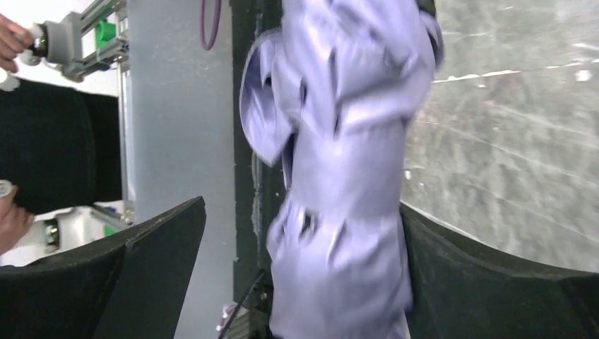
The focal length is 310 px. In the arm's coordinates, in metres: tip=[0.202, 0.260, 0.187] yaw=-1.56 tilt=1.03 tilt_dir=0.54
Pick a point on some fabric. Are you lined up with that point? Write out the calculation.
Fabric: at (342, 67)
Spot straight below the gripper: (422, 181)
Gap right in the picture ≈ 0.050 m (as if seen from straight overhead; perspective puts the point's pixel left of the landing spot)
Gap up in the picture ≈ 0.050 m
Picture right, in the arm's axes = (cos(yaw), sin(yaw)) = (cos(-1.56), sin(-1.56)) = (0.011, -1.000)
Picture up, in the arm's axes = (-sin(yaw), cos(yaw)) = (1.000, 0.011)
Move = gap right × picture right + gap up × picture up = 0.050 × (0.011, -1.000) + 0.050 × (1.000, 0.011) = (0.051, -0.049) m
Target = tip + move = (0.202, 0.260) + (0.051, -0.049) = (0.253, 0.211) m
Length of the move = √(0.051² + (-0.049)²) = 0.071 m
Lined up (within 0.02 m)? 0.071 ≥ 0.02, so no
